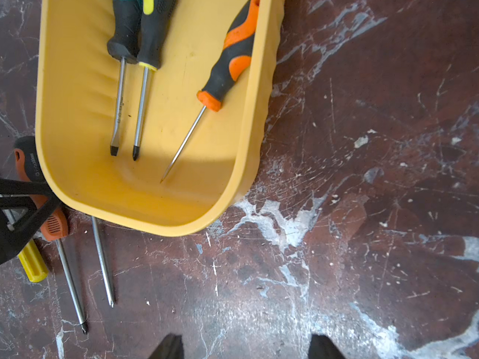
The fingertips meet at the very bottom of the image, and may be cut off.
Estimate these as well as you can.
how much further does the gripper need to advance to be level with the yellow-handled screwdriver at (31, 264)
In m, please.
0.149
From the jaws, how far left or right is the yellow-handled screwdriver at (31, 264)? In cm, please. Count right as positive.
-23.1
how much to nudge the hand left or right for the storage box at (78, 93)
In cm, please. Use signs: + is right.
-13.2
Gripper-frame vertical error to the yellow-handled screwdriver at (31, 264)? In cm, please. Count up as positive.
-8.9
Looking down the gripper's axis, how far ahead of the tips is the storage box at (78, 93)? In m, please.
0.148
